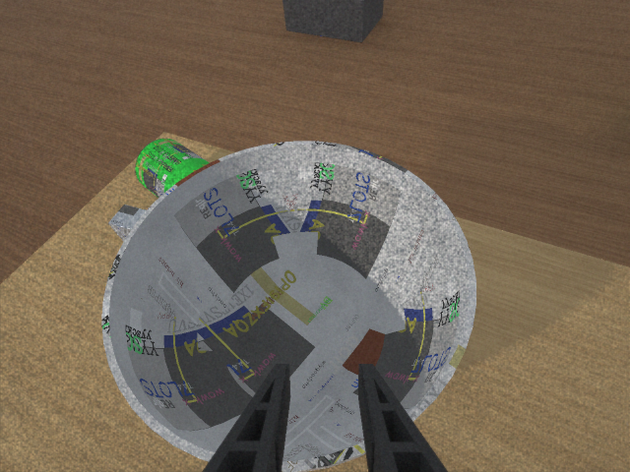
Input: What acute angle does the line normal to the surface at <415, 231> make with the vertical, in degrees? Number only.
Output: 74
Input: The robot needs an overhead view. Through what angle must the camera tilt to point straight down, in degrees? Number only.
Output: 37
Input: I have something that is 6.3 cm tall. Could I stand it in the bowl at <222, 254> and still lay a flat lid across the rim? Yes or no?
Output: Yes
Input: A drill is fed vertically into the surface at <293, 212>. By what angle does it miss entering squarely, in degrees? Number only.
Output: 61
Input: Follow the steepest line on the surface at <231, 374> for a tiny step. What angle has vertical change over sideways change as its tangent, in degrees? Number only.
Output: 46
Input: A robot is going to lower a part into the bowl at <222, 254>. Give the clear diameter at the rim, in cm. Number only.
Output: 22.6
